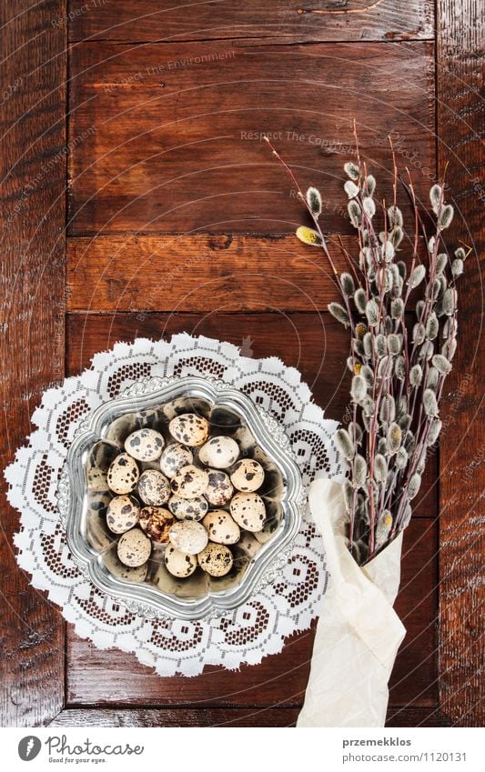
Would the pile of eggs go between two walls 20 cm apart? yep
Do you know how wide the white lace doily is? 28.6 cm
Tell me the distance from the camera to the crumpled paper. 69.1 cm
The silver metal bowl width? 20.3 cm
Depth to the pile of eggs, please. 67.9 cm
